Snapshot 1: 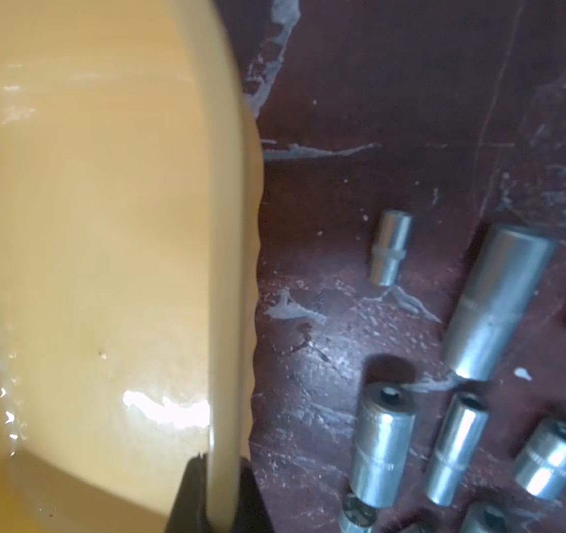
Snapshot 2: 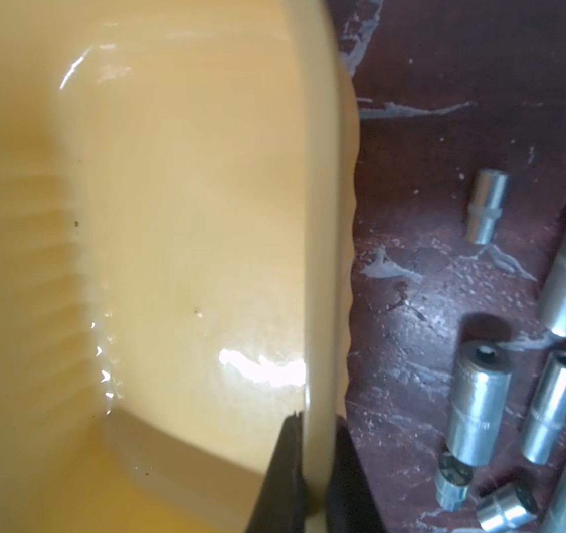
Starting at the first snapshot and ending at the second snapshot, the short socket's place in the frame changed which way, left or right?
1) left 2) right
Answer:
2)
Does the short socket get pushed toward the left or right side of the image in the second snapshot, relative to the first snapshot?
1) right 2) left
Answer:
1)
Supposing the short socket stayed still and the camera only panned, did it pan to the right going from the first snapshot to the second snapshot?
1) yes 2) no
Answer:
2)
